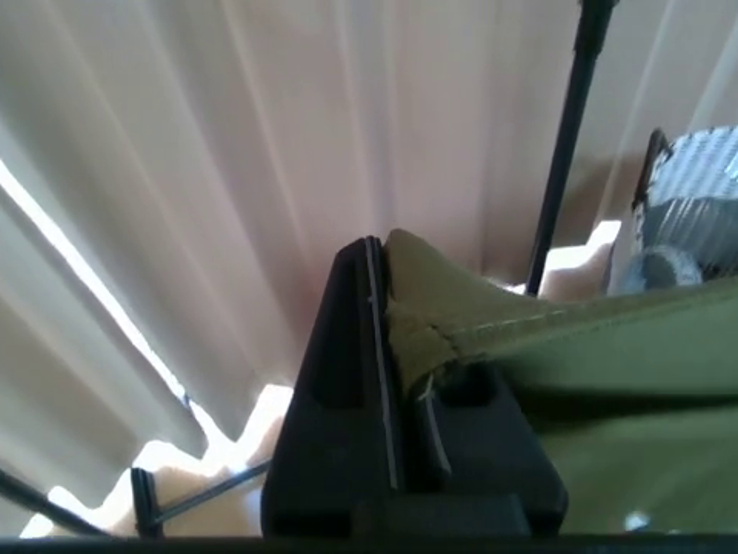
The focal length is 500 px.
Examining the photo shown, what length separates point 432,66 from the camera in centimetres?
67.3

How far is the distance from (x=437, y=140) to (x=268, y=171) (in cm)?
26.1

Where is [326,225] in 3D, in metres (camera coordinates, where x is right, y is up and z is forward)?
(-0.067, 0.081, 0.776)

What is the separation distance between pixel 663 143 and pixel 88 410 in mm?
1028

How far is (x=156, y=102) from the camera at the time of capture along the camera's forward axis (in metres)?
0.520

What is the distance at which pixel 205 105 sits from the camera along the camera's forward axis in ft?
1.778

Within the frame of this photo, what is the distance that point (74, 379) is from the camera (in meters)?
0.793

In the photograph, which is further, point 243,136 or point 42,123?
point 243,136

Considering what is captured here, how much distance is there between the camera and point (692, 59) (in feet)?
3.035

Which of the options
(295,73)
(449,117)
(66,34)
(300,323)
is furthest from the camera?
(300,323)

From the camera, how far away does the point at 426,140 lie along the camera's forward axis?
0.757m

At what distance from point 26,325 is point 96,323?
0.354ft

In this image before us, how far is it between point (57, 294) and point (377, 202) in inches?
18.14

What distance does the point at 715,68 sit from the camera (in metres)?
0.974

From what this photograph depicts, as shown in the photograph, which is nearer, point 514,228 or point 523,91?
point 523,91

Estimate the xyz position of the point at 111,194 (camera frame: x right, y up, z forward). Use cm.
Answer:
(-30.4, 9.8, 57.7)

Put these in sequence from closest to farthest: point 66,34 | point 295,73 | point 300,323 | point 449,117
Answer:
point 66,34
point 295,73
point 449,117
point 300,323

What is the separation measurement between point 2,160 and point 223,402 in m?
0.589

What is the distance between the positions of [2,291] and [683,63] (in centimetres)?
115.2

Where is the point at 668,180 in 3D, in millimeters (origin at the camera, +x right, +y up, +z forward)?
(509, 165, 878)

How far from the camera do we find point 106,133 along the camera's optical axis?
540 mm

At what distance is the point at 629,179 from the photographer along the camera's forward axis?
109.8 centimetres

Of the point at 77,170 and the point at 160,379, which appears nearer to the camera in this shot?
the point at 77,170
